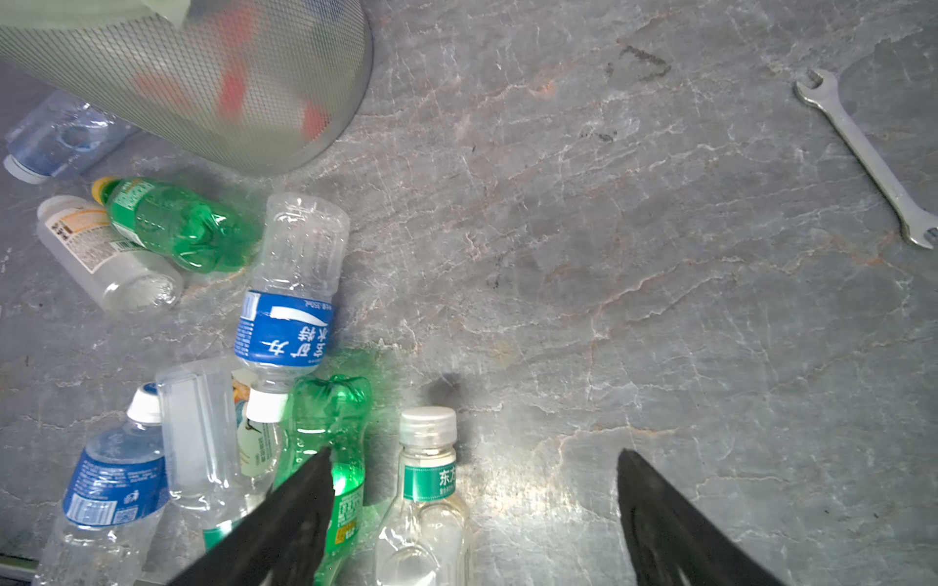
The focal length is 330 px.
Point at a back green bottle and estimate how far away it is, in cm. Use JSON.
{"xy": [190, 228], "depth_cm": 27.0}
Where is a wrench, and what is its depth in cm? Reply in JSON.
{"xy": [864, 153], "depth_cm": 22.8}
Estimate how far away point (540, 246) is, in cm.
26.5
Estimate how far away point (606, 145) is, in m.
0.267
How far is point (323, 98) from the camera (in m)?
0.283
